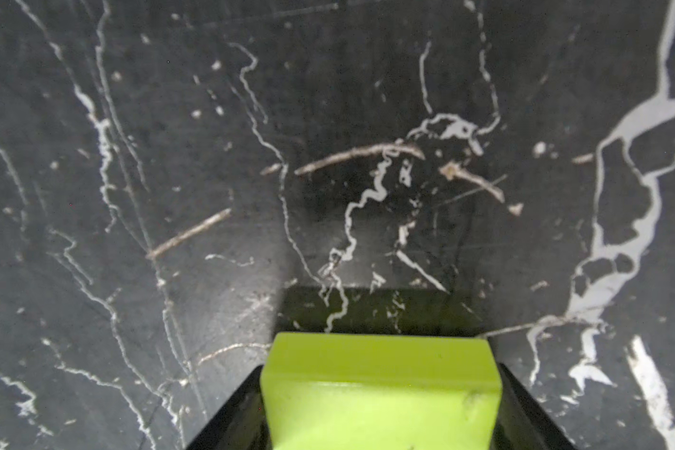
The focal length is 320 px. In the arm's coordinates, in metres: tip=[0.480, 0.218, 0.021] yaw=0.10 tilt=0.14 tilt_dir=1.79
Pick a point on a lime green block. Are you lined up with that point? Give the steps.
Lime green block: at (383, 382)
Going straight down, the gripper lands at: (384, 380)
Error right in the image ≈ 0.000 m
Error up in the image ≈ 0.012 m
Image right, in the arm's axes = (cos(yaw), sin(yaw)) = (cos(0.10), sin(0.10)) = (0.995, 0.100)
Image up, in the arm's axes = (-sin(yaw), cos(yaw)) = (-0.100, 0.995)
Move = error right × image right + error up × image up = 0.000 × (0.995, 0.100) + 0.012 × (-0.100, 0.995) = (-0.001, 0.012) m
New position = tip + move = (0.480, 0.218) + (-0.001, 0.012) = (0.479, 0.230) m
Distance to move = √((-0.001)² + 0.012²) = 0.012 m
Lined up (within 0.02 m)? 0.012 < 0.02, so yes
